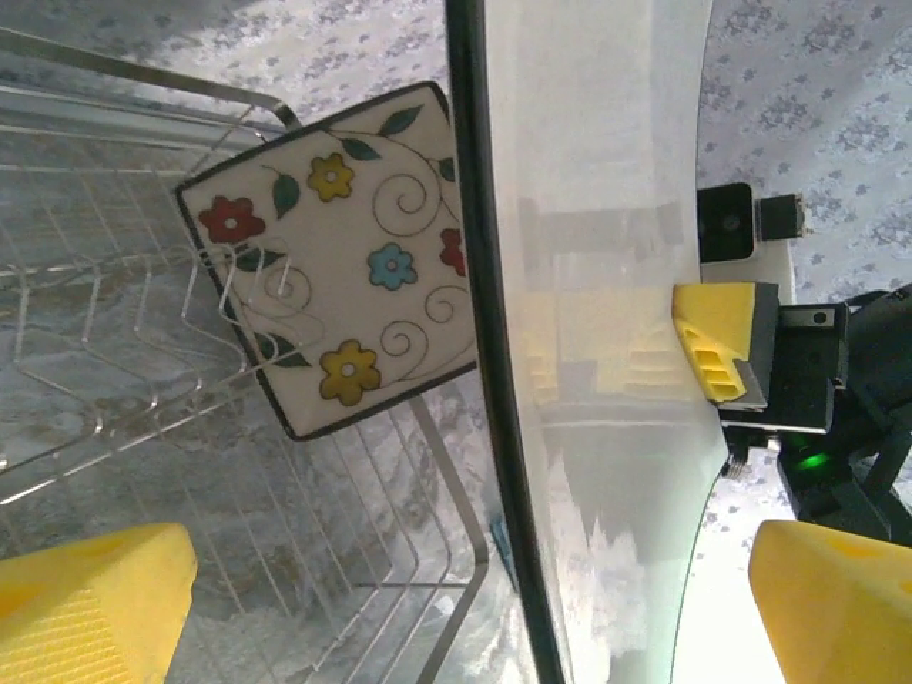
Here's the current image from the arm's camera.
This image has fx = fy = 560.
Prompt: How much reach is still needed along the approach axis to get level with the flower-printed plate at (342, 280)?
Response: 0.335 m

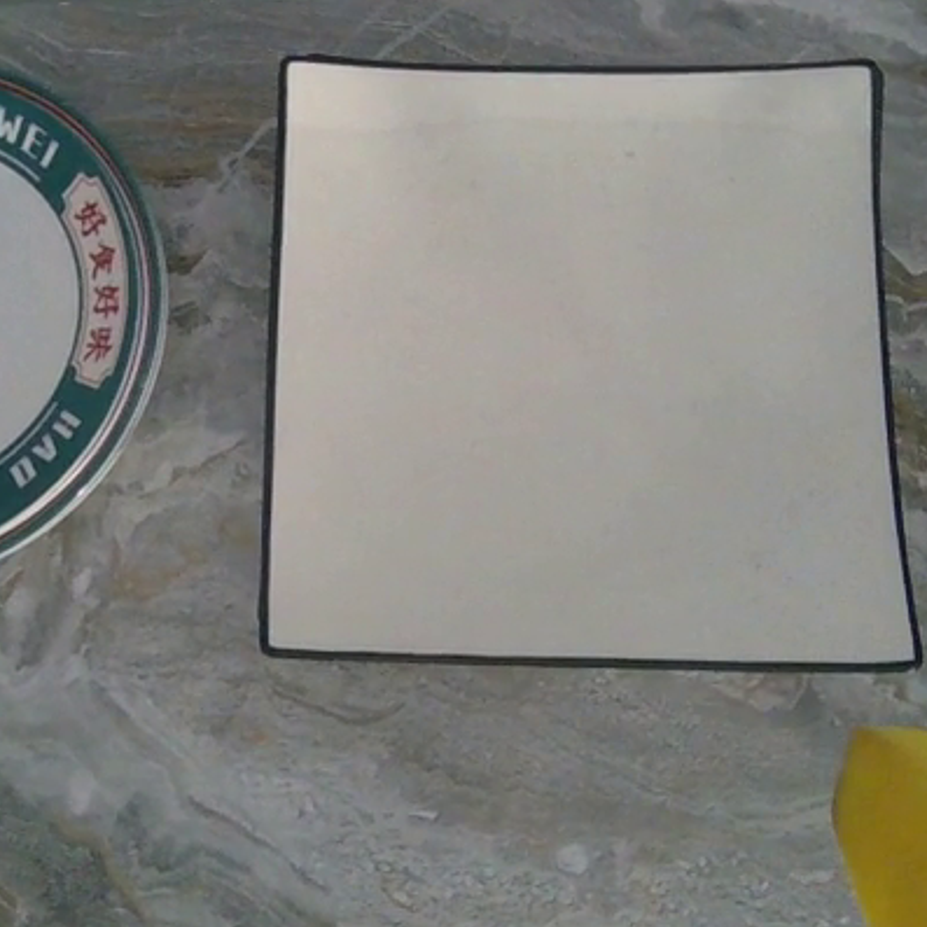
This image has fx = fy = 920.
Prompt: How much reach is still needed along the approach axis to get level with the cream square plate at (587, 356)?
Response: 0.254 m

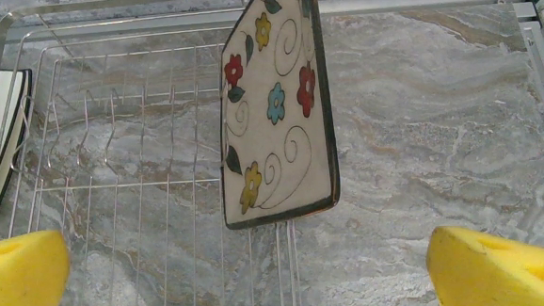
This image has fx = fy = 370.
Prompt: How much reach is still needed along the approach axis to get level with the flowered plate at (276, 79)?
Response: 0.225 m

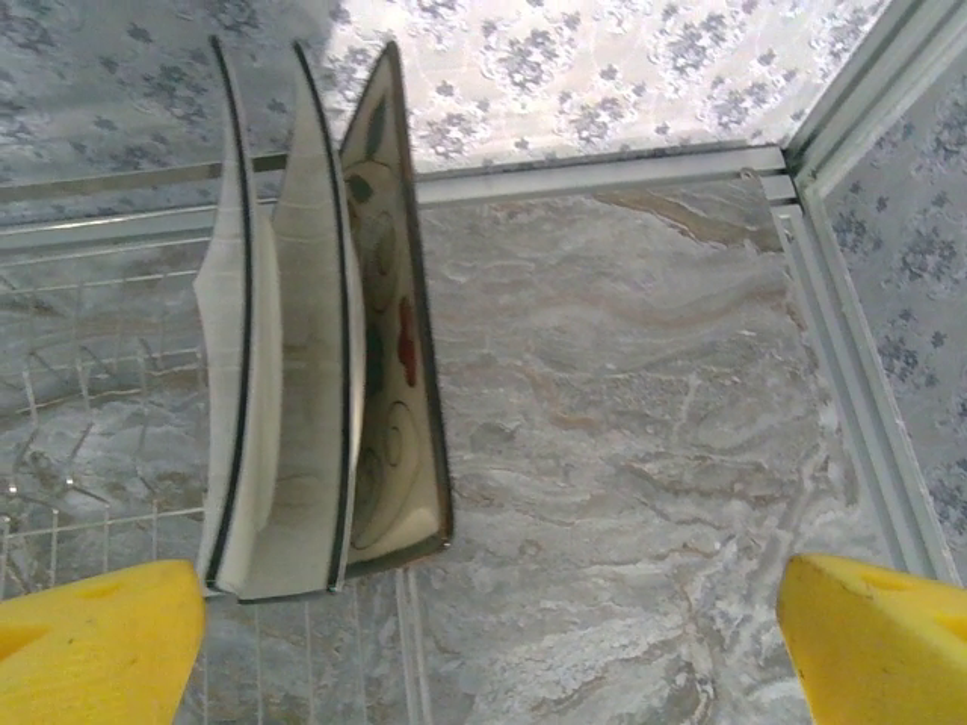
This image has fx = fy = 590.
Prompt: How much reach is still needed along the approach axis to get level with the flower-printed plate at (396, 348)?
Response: 0.160 m

